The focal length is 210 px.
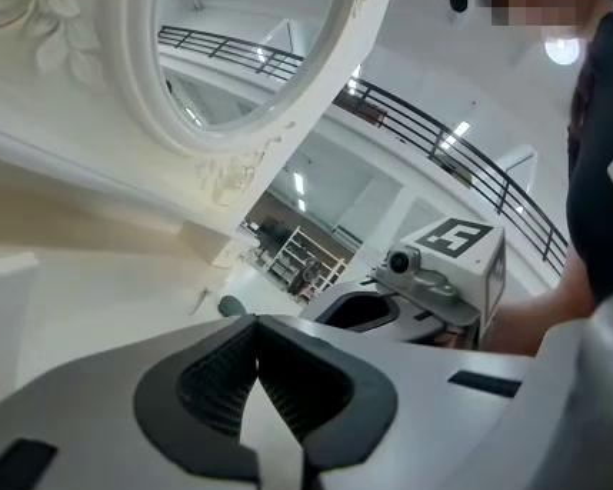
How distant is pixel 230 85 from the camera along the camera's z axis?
3.000 metres

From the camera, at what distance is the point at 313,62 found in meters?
0.462

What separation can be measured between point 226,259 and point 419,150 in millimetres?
3442

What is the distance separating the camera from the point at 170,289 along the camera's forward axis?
0.745 feet

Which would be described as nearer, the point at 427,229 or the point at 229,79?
the point at 427,229

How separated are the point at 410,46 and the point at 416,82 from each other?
0.689 meters

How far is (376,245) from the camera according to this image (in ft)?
9.154

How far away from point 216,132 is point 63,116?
10.49 inches

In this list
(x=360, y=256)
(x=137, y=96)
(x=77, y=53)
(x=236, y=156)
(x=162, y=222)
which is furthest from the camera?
(x=360, y=256)

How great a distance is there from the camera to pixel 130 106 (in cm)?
15.5

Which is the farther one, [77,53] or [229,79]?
[229,79]

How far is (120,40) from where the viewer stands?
9.5 cm

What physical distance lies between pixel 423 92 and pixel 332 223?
10.068 feet

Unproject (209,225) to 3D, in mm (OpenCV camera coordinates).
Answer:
(-139, -27, 289)

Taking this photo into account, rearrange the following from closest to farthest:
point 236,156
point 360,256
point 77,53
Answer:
1. point 77,53
2. point 236,156
3. point 360,256

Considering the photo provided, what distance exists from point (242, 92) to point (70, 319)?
399.8 centimetres

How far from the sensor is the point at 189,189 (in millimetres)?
361

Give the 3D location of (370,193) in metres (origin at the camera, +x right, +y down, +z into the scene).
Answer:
(1.109, -0.845, 3.652)

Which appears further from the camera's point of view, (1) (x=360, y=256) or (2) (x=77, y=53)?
(1) (x=360, y=256)

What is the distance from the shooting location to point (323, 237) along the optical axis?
484.9cm

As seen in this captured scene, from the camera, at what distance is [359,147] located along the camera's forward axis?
2.805 m

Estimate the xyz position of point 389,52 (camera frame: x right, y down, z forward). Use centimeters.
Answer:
(174.2, -340.6, 307.1)

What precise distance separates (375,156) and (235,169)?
9.054 feet
